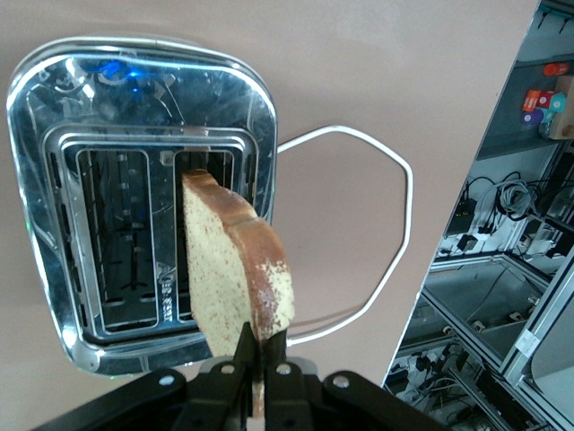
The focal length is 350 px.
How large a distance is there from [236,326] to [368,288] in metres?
0.48

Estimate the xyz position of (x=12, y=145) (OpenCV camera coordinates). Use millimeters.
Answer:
(-144, -38, 179)

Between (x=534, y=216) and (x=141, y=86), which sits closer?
(x=141, y=86)

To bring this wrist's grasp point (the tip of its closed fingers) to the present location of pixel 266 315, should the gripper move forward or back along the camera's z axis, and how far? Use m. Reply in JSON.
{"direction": "back", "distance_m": 0.022}

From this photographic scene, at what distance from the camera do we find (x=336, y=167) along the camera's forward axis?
0.47 metres

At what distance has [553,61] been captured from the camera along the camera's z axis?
1.41m

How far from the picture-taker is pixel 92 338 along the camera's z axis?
0.829 feet

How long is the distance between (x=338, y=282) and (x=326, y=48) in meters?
0.35

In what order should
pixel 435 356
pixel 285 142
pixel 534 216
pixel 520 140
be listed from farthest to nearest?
pixel 435 356, pixel 534 216, pixel 520 140, pixel 285 142

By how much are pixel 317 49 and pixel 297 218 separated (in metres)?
0.21

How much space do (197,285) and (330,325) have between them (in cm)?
45.2

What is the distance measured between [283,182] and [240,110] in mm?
244

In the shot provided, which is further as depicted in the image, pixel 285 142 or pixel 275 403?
pixel 285 142

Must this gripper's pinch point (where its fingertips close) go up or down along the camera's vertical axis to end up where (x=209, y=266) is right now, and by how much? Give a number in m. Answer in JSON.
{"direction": "up", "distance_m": 0.033}

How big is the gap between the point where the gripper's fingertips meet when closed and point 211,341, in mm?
60

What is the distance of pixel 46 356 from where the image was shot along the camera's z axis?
444 millimetres

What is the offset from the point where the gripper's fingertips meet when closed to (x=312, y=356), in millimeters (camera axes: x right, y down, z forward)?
(54, 200, 483)

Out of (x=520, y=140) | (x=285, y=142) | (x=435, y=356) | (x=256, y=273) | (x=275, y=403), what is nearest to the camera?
(x=275, y=403)

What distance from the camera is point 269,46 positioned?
36.8 cm

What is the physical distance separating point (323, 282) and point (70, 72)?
461 millimetres

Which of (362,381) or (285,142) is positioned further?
(285,142)

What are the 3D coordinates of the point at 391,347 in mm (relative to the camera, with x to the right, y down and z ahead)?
(217, 278, 735)

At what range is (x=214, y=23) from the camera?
339mm

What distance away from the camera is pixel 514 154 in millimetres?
1597

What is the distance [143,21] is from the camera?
1.042 feet

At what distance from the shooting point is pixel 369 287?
612 mm

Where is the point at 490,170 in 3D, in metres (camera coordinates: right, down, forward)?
(0.925, -0.216, 1.586)
